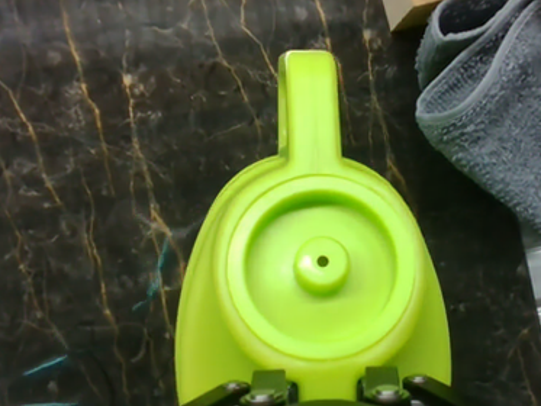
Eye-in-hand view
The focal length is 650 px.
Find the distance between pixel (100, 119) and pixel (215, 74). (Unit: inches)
2.8 in
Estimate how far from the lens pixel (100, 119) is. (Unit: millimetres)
397 mm
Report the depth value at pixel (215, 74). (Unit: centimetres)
39.8 cm
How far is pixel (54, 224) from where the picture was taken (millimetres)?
398 mm
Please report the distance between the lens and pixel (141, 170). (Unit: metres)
0.399 m
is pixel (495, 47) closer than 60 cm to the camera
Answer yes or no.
yes
